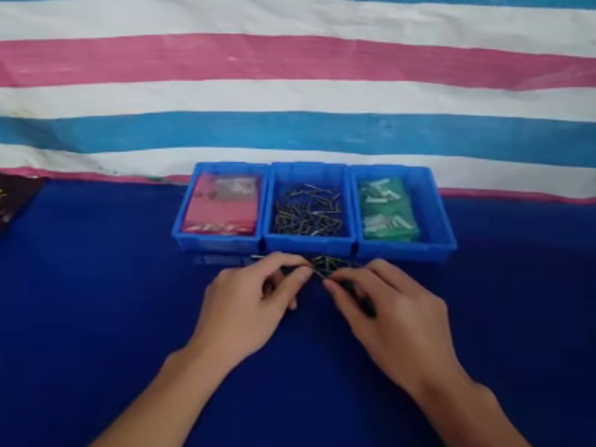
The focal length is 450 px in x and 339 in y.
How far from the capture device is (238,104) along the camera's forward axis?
0.511m

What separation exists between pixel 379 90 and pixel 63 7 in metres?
0.364

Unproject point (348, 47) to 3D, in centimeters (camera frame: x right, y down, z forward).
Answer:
(5.6, -23.6, 43.8)

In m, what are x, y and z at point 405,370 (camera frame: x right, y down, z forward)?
(0.079, 0.143, 0.422)

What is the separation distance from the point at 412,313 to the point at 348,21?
0.346 m

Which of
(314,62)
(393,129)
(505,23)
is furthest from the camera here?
(393,129)

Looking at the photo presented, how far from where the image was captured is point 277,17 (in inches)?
15.96

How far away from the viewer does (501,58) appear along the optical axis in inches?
16.71

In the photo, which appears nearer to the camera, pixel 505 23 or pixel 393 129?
pixel 505 23

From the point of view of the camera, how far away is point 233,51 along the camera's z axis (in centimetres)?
44.9

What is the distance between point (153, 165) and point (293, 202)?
7.70 inches

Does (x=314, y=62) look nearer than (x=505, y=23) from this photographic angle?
No

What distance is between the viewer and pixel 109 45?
0.425m

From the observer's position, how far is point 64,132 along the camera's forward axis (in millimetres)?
533

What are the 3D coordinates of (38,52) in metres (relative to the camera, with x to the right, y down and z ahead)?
(-0.282, -0.237, 0.420)

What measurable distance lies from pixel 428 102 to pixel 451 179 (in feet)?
0.471

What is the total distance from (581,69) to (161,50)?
1.409 feet

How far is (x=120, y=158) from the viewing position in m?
0.578

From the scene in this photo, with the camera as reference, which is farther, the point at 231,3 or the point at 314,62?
the point at 314,62

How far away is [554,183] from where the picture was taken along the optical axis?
0.591m

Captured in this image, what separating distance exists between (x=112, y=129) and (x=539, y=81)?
491mm

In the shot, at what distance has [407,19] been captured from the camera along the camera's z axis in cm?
39.3

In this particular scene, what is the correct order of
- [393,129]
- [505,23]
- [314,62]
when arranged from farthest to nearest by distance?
1. [393,129]
2. [314,62]
3. [505,23]
